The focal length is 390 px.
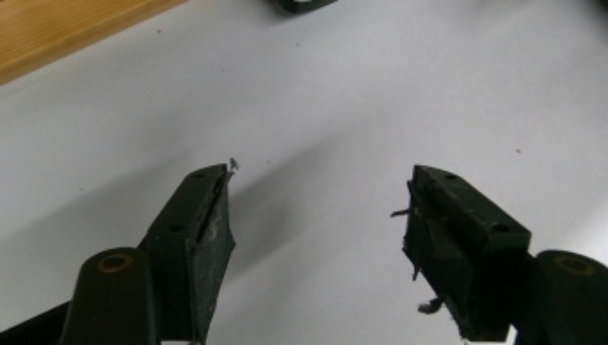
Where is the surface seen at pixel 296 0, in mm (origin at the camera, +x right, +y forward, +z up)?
(-3, 145, 64)

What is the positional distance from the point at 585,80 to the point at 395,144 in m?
0.118

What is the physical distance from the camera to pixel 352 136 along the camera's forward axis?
160mm

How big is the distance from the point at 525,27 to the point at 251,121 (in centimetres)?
14.9

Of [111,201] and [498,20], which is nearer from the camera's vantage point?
[111,201]

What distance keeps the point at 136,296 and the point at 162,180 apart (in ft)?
0.269

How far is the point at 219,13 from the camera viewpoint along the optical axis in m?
0.153

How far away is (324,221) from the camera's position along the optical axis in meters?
0.151

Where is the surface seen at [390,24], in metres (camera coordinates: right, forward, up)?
(0.038, 0.175, 0.066)

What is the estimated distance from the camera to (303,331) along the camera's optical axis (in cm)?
14.2

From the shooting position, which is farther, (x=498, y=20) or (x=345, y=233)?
(x=498, y=20)

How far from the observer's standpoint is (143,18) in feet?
0.465

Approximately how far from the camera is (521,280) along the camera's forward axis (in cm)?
7.4

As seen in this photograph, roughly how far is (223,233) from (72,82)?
86mm

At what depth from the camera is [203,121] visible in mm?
144

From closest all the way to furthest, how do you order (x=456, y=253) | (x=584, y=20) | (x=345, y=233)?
(x=456, y=253)
(x=345, y=233)
(x=584, y=20)

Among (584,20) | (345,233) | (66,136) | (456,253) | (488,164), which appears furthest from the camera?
(584,20)

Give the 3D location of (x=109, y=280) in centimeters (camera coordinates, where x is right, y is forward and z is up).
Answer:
(-3.3, 6.3, -1.8)

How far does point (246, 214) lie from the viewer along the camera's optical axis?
5.62 inches

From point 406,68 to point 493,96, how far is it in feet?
0.152

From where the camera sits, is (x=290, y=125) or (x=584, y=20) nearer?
(x=290, y=125)

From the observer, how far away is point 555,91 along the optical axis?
19.6 cm

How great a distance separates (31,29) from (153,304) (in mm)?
114
